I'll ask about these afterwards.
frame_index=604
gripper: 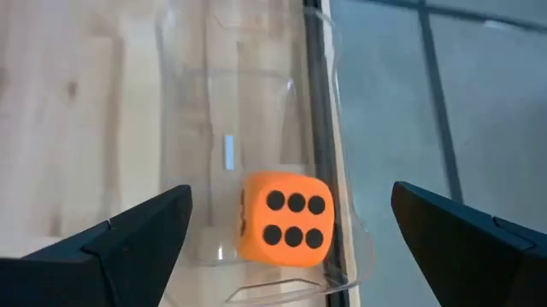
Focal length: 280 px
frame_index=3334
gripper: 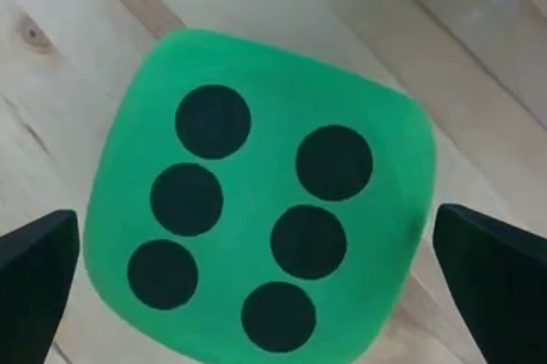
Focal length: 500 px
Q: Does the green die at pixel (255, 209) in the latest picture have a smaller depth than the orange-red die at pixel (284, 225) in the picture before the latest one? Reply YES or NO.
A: YES
